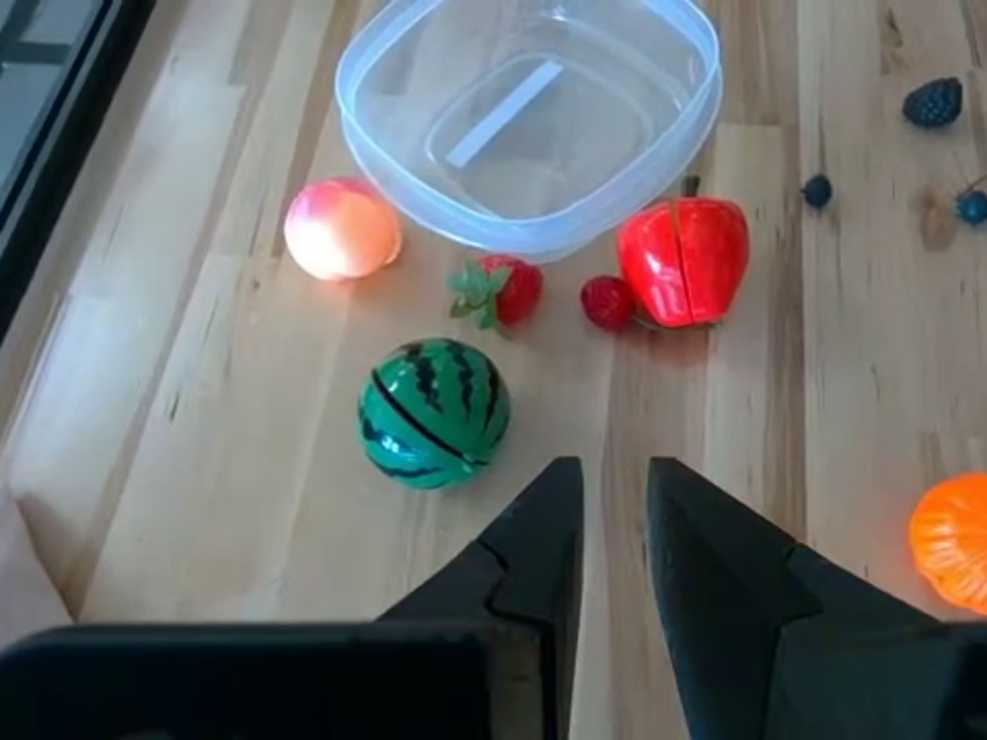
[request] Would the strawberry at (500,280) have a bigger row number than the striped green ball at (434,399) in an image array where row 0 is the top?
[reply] no
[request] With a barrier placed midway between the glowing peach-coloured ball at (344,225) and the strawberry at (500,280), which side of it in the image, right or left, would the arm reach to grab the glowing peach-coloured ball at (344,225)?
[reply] left
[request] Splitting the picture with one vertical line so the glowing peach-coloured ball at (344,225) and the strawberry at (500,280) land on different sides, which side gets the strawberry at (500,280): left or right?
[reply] right
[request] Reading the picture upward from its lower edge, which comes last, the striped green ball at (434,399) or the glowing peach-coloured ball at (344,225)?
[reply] the glowing peach-coloured ball
